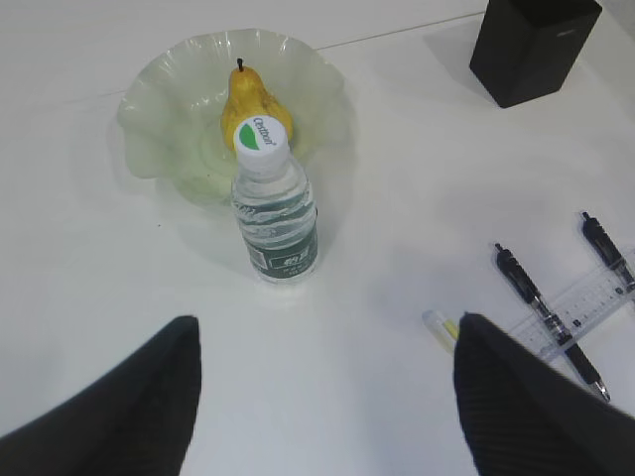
Q: Depth to point column 127, row 421, please. Roughly is fine. Use a full sentence.
A: The distance from the camera to point column 127, row 421 is 0.08 m.
Q: Point column 630, row 113 from point column 556, row 416, distance? Roughly is fine. Use a full sentence.
A: The real-world distance between point column 630, row 113 and point column 556, row 416 is approximately 0.55 m.
Q: In terms of distance to the camera, which is greater: point column 237, row 389 or point column 89, row 246? Use a full sentence.
A: Of point column 237, row 389 and point column 89, row 246, the one with the larger depth is point column 89, row 246.
Q: Need depth of point column 36, row 238 from the camera. Roughly is fine. Use a full sentence.
A: In camera coordinates, point column 36, row 238 has a depth of 0.46 m.
Q: How far is point column 492, row 90 to point column 127, row 421? Roughly is fine. Use a full sentence.
A: In the real scene, point column 492, row 90 and point column 127, row 421 are separated by 0.53 m, point to point.
